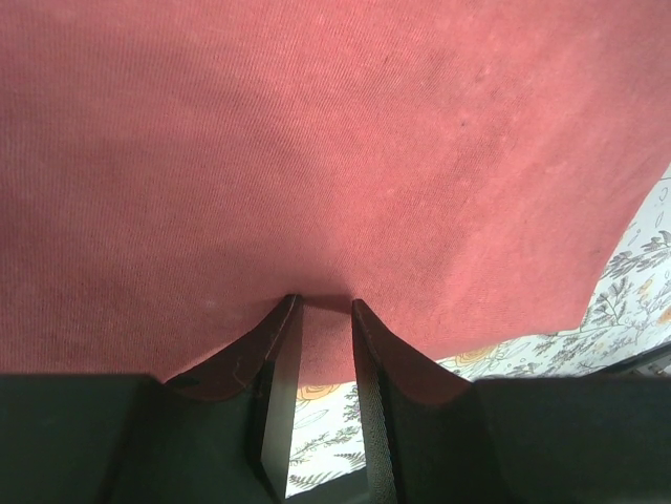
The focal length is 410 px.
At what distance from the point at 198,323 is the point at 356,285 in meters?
0.054

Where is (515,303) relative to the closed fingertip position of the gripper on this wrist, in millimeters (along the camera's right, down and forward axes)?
(87, 4, 37)

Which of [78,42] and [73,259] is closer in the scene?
[78,42]

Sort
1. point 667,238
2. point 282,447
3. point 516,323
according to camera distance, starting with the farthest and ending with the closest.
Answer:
1. point 667,238
2. point 516,323
3. point 282,447

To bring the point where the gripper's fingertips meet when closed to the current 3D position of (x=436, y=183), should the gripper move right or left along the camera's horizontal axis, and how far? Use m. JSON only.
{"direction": "right", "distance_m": 0.036}

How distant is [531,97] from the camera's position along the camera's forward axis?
0.122 m

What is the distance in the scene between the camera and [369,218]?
0.128m

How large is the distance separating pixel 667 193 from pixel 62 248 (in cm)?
28.9

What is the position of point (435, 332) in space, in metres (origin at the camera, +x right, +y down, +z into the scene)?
(0.046, 0.033, 0.175)

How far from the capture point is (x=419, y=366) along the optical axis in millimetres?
83

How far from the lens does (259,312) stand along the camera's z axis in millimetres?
135

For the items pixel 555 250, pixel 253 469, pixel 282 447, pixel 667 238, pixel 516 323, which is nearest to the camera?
pixel 253 469

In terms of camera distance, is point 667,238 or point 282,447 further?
point 667,238

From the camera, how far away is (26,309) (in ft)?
0.318

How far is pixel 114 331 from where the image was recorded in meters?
0.113

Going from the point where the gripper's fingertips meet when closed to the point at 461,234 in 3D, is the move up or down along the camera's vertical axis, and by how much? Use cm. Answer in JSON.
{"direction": "up", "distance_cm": 2.6}

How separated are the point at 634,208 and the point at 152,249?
7.80 inches

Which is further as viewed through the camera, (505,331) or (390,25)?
(505,331)

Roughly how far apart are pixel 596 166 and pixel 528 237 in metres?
0.036

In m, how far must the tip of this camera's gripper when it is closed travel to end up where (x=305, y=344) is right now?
0.017

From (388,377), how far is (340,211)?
5.8 cm

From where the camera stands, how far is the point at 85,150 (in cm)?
8.3

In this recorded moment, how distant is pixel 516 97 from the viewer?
0.394 ft

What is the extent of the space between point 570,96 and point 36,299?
162 millimetres

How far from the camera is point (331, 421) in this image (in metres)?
0.223

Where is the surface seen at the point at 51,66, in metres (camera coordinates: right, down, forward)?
(-0.049, -0.034, 0.072)

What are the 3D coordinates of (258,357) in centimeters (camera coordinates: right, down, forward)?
(-1.5, 2.2, 8.9)
